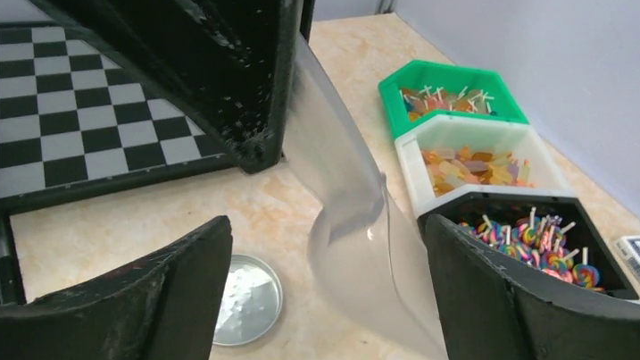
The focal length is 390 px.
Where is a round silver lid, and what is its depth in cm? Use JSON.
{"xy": [253, 297], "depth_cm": 35.7}
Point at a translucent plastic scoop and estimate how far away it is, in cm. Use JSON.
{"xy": [366, 250], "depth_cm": 12.9}
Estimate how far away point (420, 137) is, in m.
0.49
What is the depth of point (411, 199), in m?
0.45
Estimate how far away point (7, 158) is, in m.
0.37
